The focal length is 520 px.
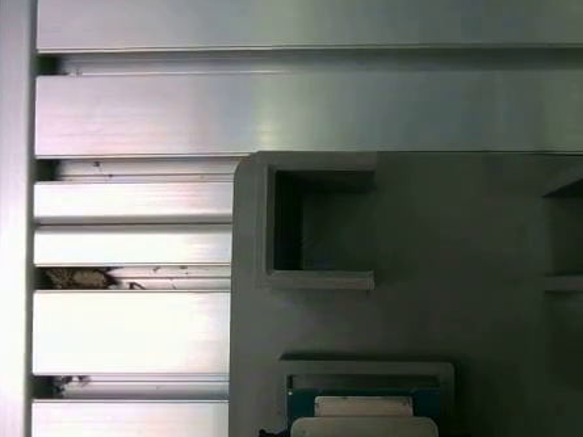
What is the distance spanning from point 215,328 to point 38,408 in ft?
0.234

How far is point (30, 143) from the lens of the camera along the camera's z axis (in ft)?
0.665

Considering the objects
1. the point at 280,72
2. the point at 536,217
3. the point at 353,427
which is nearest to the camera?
the point at 353,427

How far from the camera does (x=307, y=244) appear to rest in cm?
18.3

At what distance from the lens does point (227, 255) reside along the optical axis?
19.1 centimetres

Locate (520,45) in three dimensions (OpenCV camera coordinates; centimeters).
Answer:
(8.4, -6.4, 18.9)

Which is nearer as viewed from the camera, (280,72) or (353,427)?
(353,427)

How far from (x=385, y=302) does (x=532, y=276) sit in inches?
2.05

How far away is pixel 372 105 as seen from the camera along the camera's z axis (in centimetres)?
19.1

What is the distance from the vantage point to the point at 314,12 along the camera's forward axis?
197 mm

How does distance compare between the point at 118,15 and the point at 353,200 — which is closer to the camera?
the point at 353,200

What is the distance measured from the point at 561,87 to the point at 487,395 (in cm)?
11.4

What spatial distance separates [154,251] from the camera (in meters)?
0.194

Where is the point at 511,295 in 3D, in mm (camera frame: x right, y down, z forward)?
(76, 27, 173)

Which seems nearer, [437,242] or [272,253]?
[272,253]

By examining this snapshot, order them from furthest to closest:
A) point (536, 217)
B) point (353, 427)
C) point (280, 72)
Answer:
point (280, 72), point (536, 217), point (353, 427)

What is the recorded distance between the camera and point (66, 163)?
0.203 m

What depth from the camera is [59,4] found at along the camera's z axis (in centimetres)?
20.6

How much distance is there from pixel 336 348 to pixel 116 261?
0.087 meters

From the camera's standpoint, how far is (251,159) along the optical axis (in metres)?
0.188

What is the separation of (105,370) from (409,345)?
11.0cm

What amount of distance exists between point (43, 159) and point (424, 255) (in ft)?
0.473

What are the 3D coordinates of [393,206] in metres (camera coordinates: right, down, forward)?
(0.036, -0.004, 0.181)
